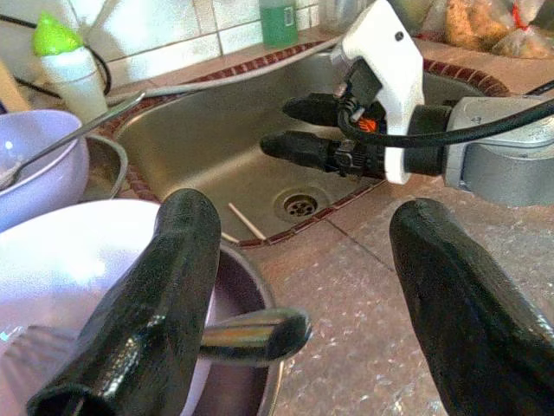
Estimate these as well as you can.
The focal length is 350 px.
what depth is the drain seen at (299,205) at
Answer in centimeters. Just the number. 52
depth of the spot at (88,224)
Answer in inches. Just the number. 8
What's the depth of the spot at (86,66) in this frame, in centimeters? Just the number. 39
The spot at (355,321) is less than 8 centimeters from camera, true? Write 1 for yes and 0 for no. 0
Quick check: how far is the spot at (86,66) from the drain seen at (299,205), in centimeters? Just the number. 32
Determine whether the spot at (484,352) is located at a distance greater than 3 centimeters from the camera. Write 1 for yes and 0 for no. 1
